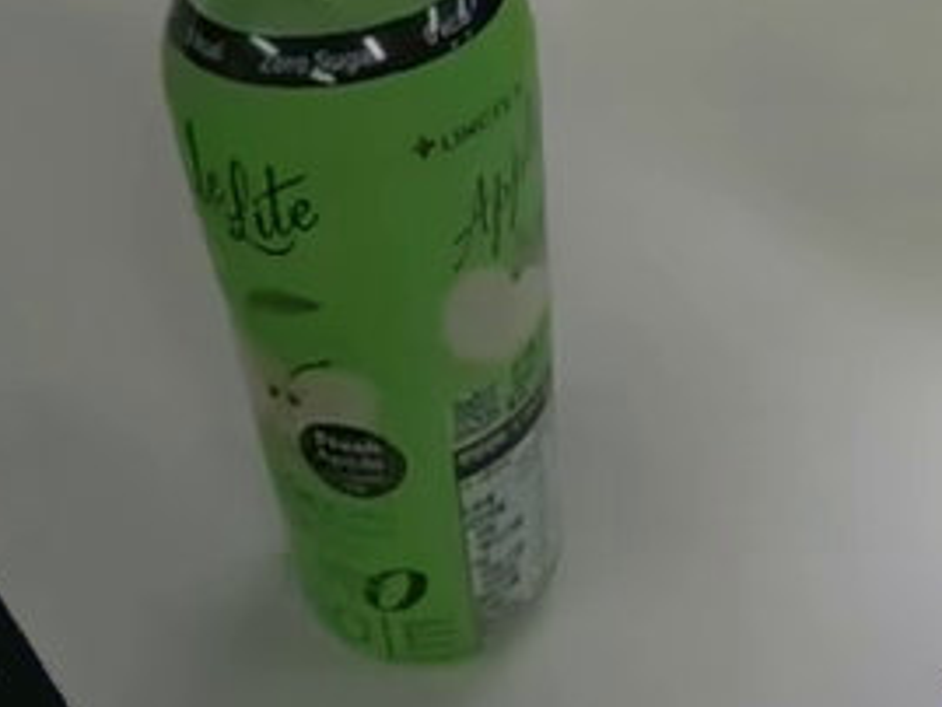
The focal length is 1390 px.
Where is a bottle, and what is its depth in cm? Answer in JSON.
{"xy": [355, 106], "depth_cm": 20.7}
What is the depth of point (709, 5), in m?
0.501
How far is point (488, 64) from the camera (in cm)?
21.5
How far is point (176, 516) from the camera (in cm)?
35.3
